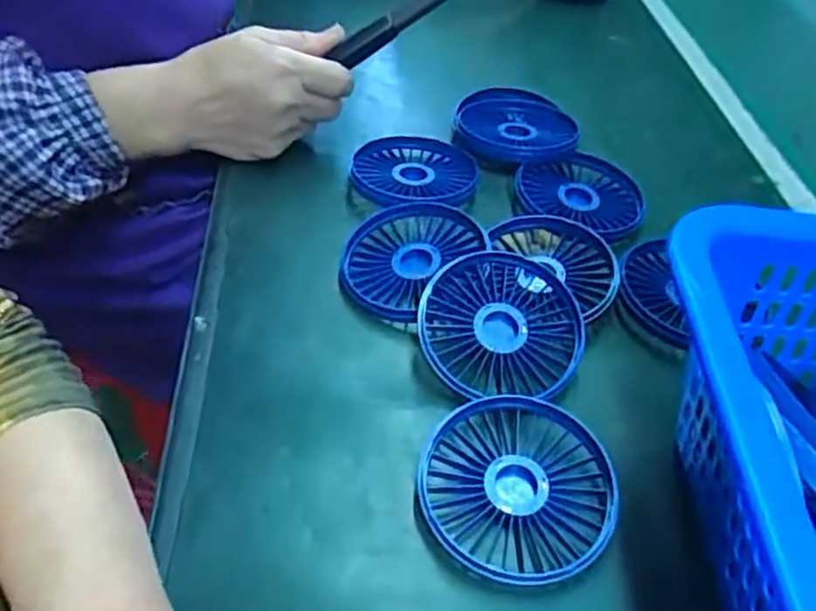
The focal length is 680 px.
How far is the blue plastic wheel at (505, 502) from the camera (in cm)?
31.5
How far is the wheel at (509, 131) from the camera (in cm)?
52.1
